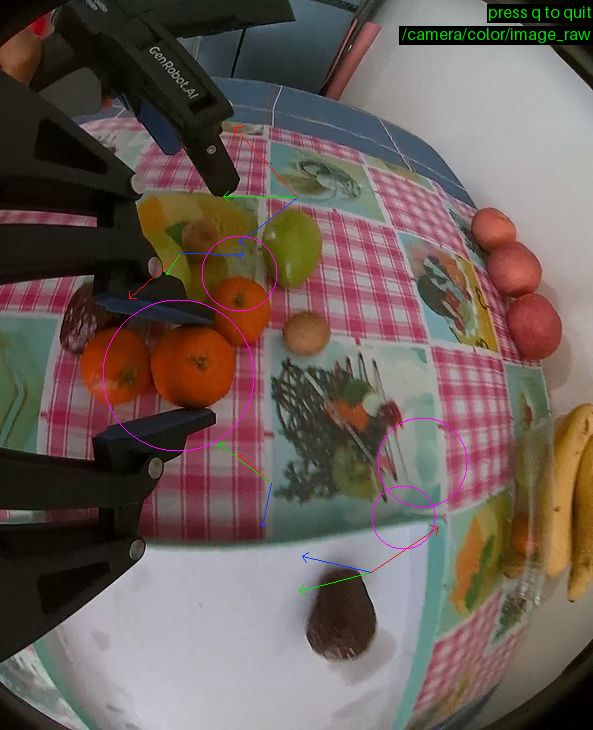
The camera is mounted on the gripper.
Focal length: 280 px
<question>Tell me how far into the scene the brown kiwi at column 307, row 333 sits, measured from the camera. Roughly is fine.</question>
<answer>0.15 m</answer>
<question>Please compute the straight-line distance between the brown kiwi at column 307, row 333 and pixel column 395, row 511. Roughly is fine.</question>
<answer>0.12 m</answer>
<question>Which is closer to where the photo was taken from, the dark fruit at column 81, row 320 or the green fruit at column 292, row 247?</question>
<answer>the dark fruit</answer>
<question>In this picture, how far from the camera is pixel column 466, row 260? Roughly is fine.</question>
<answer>0.26 m</answer>
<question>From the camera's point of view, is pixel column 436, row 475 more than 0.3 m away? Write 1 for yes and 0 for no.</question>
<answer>0</answer>
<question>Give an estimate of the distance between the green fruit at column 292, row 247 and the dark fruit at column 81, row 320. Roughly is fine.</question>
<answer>0.12 m</answer>
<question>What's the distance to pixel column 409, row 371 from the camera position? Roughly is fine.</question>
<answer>0.18 m</answer>
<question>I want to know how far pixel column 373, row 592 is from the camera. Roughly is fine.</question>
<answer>0.12 m</answer>
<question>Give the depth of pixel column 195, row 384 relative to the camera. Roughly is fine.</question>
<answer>0.11 m</answer>
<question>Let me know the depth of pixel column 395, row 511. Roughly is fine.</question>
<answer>0.15 m</answer>
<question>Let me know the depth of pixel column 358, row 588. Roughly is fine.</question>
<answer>0.10 m</answer>
